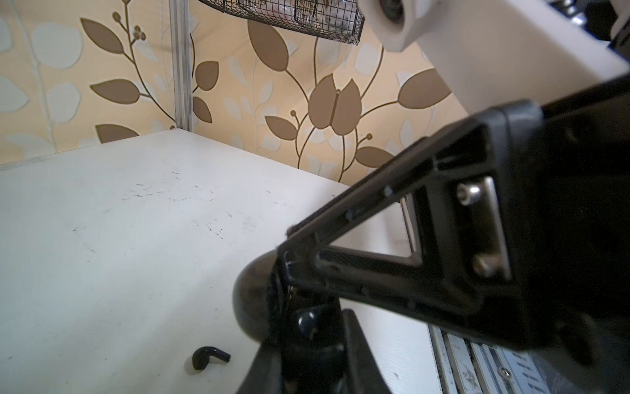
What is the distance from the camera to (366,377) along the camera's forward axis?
0.06 metres

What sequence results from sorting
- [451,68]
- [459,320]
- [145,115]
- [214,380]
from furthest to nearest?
[145,115] > [214,380] > [451,68] > [459,320]

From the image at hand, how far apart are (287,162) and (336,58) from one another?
0.31m

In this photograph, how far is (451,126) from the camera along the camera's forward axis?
0.214ft

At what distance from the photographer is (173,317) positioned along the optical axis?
0.23 meters

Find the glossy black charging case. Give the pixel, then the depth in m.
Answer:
(254, 296), 0.071 m

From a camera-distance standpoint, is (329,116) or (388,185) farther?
(329,116)

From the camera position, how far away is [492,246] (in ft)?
0.21

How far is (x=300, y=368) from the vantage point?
0.205ft

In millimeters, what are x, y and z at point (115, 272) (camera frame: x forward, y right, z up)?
(254, -231, -81)

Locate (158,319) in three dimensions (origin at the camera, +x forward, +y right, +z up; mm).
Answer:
(223, -159, -117)

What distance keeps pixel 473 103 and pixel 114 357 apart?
1.016 feet

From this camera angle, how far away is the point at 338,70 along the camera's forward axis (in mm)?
578

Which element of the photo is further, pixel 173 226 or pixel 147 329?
pixel 173 226

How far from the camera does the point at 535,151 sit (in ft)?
0.19

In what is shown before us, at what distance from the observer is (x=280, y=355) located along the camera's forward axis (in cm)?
6.9

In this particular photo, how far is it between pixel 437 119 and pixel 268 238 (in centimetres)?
50.6

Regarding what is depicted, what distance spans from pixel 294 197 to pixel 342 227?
0.42 metres
